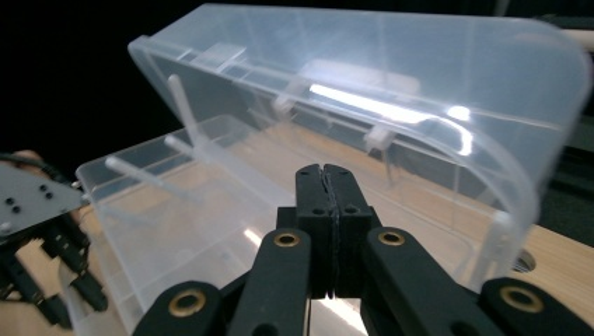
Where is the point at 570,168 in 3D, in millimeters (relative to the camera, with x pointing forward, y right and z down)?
(1606, 1458, 3)

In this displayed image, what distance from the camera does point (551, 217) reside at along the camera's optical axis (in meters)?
1.322

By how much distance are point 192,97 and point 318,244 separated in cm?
29.0

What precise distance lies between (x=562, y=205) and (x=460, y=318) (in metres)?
1.794

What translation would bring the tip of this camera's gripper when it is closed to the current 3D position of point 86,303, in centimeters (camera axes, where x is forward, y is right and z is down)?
(15.9, -19.7, 11.5)

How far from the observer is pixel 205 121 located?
347 millimetres

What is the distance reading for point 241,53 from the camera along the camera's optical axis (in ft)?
0.570

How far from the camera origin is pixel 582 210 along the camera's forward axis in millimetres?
1346

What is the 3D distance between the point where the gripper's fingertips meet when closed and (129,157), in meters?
0.266

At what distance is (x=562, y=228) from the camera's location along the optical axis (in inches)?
49.95

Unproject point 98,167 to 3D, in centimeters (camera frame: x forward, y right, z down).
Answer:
(29.2, -19.0, -0.1)

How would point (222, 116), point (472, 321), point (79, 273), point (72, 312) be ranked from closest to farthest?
point (472, 321), point (72, 312), point (79, 273), point (222, 116)

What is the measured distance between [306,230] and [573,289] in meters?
0.431

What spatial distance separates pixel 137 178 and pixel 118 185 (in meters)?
0.019

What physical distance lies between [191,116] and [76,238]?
0.161 metres

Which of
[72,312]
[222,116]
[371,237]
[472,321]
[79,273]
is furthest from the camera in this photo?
[222,116]

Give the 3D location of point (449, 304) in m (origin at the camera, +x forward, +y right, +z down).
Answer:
(0.051, 0.026, 0.023)

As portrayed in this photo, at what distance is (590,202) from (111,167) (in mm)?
1882

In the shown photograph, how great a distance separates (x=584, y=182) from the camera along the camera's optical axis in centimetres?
150.5

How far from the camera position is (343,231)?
79mm

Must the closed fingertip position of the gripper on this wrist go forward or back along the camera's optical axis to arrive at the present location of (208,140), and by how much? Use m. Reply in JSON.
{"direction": "forward", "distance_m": 0.242}

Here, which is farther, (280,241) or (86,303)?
(86,303)

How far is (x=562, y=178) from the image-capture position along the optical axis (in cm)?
154.6

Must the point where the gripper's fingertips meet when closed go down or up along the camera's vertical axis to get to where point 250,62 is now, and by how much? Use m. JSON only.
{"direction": "up", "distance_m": 0.064}

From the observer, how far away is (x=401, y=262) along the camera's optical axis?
0.062m

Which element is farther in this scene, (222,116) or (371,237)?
(222,116)

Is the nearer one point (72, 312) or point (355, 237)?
point (355, 237)
